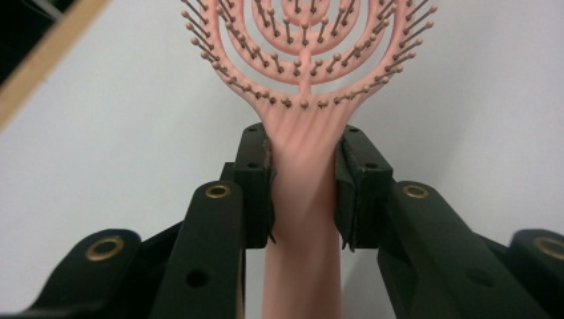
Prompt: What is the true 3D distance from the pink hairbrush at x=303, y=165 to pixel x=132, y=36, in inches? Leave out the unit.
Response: 8.6

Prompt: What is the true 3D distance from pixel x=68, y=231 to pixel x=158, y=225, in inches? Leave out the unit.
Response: 2.7

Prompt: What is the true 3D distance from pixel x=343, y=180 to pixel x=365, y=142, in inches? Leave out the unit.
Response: 0.7

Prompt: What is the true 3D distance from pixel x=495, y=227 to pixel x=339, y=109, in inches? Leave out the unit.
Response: 3.5

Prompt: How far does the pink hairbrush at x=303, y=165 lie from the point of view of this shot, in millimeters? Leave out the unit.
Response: 95

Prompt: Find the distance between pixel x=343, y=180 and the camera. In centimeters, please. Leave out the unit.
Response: 8.7

